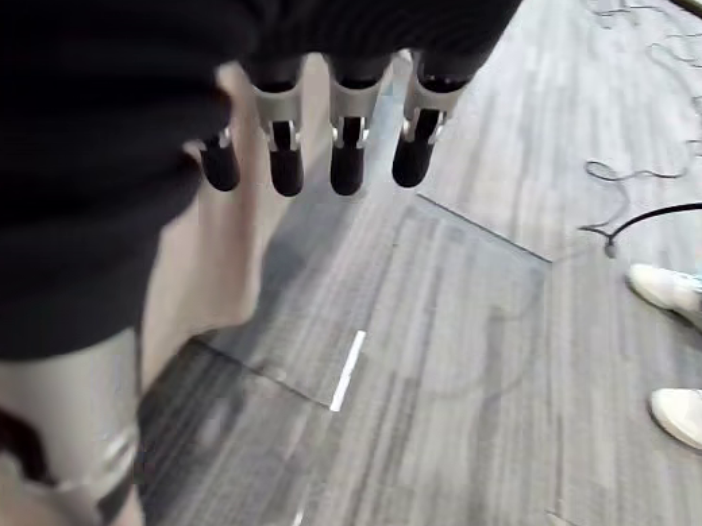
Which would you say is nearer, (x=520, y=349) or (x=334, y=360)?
(x=334, y=360)

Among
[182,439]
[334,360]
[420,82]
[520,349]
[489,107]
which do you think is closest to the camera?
[420,82]

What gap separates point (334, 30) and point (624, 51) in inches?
74.06

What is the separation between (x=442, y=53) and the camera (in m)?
0.09

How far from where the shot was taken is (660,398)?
712 mm

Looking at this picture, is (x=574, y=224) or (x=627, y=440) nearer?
(x=627, y=440)

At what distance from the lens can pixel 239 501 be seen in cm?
47.3

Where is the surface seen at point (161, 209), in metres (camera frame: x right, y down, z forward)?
(-0.028, -0.008, 0.062)

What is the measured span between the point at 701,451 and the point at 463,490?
0.46 m

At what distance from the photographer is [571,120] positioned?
1175mm

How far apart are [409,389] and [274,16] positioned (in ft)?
1.97

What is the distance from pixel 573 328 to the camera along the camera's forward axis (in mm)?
778

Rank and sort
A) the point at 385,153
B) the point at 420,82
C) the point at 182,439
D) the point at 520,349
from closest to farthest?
the point at 420,82
the point at 182,439
the point at 520,349
the point at 385,153

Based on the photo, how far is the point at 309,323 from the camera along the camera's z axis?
2.040 ft

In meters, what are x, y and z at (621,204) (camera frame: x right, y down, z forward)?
(0.643, -0.139, 1.029)

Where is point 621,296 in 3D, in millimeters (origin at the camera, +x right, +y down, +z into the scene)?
(541, 67, 863)

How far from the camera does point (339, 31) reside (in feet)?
0.24

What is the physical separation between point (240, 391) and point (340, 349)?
0.499 ft

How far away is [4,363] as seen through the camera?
5.9 cm

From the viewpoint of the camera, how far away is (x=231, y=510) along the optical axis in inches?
18.39

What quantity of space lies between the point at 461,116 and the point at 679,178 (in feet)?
2.08

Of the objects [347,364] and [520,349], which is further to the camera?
[520,349]

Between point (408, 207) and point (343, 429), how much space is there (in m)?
0.45
